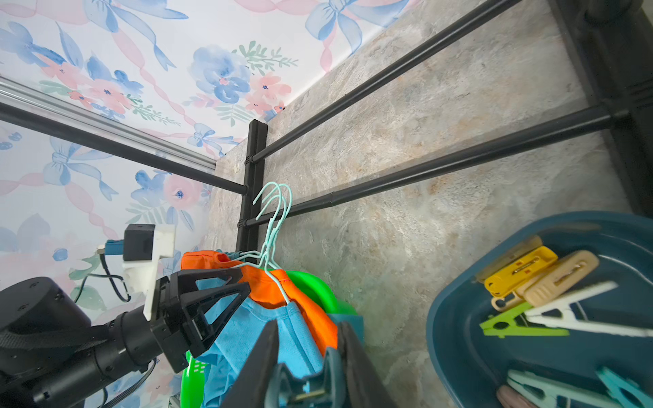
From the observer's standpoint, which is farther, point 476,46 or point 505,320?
point 476,46

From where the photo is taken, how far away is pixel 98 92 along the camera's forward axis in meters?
0.599

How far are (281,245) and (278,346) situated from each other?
1.268ft

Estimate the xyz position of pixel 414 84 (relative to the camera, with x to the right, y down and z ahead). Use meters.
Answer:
(0.151, -0.164, 0.336)

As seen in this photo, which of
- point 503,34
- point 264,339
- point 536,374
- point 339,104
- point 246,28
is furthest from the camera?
point 246,28

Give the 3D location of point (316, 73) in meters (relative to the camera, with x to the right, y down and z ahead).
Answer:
(0.009, -0.277, 0.516)

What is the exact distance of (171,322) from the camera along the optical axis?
0.242 metres

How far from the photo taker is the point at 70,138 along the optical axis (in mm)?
353

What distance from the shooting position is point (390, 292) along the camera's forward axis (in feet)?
0.961

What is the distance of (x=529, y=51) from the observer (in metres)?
0.246

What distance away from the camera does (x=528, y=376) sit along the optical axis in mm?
186

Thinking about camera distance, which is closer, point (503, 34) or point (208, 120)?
point (503, 34)

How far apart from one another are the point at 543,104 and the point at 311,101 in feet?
1.261

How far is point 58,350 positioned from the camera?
0.202 meters

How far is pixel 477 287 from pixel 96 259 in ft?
2.822

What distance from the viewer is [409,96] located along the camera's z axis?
1.105 feet

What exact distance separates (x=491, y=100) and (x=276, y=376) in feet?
1.080

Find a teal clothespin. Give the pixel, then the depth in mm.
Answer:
(307, 385), 77 mm
